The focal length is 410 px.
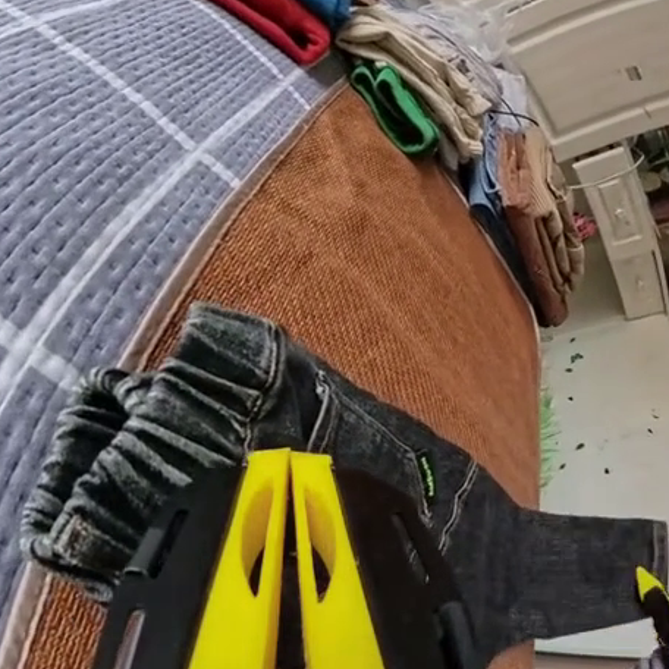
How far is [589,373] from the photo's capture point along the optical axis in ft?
7.58

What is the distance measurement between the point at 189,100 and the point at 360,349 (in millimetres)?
347

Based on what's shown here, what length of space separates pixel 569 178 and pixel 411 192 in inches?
57.87

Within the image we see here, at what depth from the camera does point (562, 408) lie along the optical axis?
229.3 centimetres

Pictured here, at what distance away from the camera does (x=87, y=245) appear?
0.885 ft

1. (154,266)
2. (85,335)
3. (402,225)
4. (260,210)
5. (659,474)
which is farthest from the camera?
(659,474)

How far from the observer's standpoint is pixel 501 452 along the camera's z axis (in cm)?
74.4

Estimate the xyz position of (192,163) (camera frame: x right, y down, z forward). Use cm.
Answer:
(-13.4, -17.6, 39.0)

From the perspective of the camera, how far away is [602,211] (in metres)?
1.79

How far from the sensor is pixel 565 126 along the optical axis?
1638mm

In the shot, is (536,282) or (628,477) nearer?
(536,282)

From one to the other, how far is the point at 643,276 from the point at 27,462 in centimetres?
273.3

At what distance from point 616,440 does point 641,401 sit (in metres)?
0.28

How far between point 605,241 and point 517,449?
1643 millimetres

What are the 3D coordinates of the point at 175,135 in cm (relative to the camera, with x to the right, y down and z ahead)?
(-15.1, -20.9, 38.5)

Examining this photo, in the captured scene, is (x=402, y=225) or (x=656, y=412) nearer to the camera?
(x=402, y=225)

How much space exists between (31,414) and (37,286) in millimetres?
87

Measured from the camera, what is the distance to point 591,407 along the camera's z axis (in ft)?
7.11

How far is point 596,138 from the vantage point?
63.41 inches

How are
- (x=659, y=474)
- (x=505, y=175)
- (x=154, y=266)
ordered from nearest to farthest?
(x=154, y=266) → (x=505, y=175) → (x=659, y=474)

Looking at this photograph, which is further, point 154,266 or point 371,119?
point 371,119

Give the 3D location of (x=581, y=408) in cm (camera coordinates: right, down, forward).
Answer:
(147.9, 35.2, 220.8)

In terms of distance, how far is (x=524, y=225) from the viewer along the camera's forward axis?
99.7 centimetres
